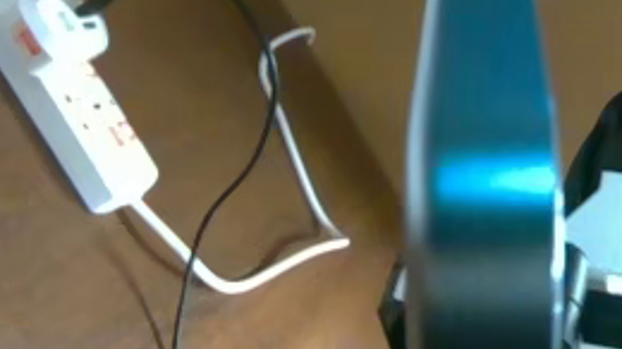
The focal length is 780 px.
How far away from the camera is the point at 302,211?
0.815m

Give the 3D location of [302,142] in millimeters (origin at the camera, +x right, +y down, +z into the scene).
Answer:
(-5, -36, 878)

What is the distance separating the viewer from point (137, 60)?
2.356ft

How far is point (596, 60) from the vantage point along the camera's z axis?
0.851m

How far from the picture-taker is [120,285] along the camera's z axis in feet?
1.921

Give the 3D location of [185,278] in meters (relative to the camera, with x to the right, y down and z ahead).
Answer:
(-0.091, 0.079, 0.637)

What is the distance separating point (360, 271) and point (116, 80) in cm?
32.5

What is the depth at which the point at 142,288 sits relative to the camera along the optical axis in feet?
1.973

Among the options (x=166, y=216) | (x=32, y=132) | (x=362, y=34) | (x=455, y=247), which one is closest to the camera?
(x=455, y=247)

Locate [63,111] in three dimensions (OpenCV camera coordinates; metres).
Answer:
(-0.165, -0.045, 0.583)

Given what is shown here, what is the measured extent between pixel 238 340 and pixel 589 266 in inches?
20.34

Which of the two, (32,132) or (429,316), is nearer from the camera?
(429,316)

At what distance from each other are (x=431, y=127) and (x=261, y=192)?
0.719 meters

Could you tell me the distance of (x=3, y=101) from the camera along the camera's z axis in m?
0.582

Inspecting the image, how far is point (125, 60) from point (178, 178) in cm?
11.1

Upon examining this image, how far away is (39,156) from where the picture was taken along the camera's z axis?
0.584 metres

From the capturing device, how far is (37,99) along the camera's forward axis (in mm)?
586

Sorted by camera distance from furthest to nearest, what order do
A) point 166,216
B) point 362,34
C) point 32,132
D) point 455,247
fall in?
point 362,34
point 166,216
point 32,132
point 455,247

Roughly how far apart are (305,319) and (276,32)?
14.75 inches

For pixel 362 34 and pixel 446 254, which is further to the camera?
pixel 362 34

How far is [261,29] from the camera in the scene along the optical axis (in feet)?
3.025

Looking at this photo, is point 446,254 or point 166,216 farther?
point 166,216

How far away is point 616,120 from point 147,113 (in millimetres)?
513
